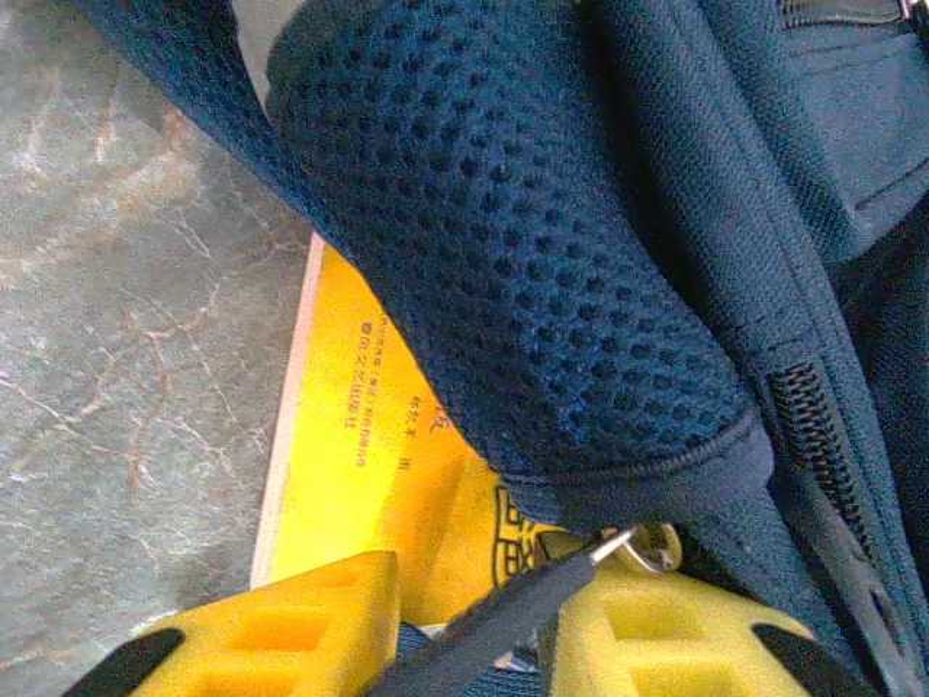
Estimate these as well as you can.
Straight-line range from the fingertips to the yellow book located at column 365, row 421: 2.3 inches.
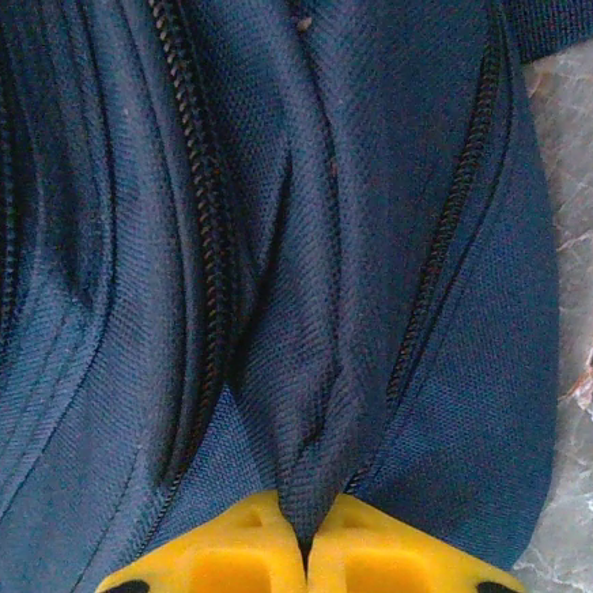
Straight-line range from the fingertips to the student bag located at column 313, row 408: 1.1 inches.
